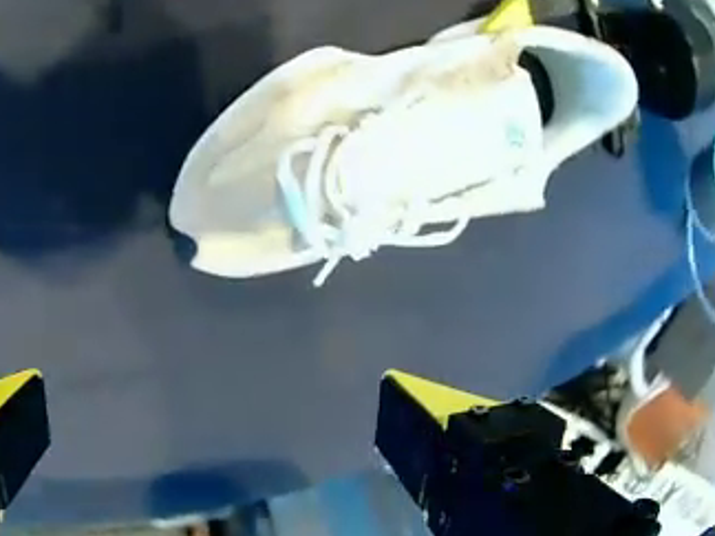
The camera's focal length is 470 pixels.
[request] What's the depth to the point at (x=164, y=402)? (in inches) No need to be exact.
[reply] 13 in.
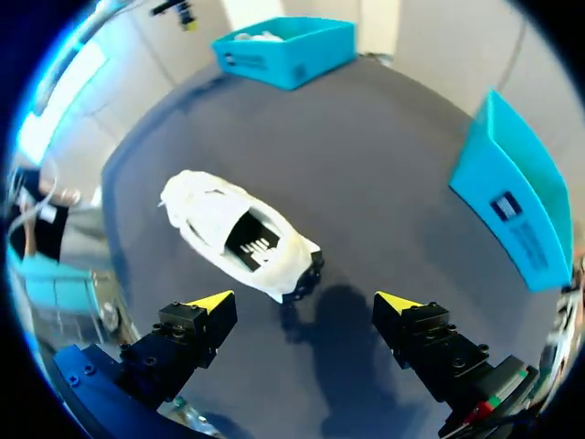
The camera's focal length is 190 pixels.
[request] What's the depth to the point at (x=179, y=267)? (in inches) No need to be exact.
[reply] 11 in.
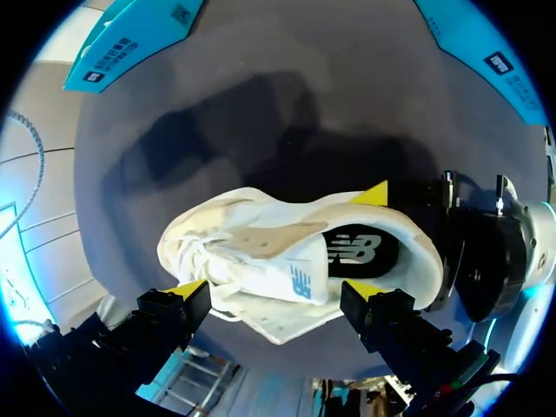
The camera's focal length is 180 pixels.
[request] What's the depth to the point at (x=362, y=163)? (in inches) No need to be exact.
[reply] 7 in.
